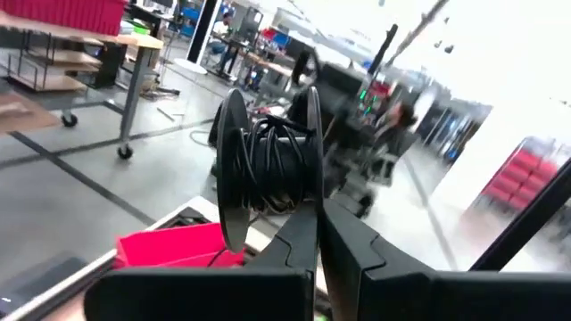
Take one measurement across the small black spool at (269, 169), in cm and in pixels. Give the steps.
True size ≈ 3.9 cm
Edges: (217, 171), (322, 168)
Size in the image = √((322 − 217)² + (171 − 168)²) = 105 px
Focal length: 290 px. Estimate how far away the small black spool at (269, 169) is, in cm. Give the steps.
Depth = focal length × true size ÷ size in the image = 290 × 3.9 ÷ 105 = 10.8 cm
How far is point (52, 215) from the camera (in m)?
1.593
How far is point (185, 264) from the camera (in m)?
0.634
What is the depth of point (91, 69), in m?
2.148
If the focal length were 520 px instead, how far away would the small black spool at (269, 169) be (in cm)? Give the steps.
Depth = focal length × true size ÷ size in the image = 520 × 3.9 ÷ 105 = 19.3 cm
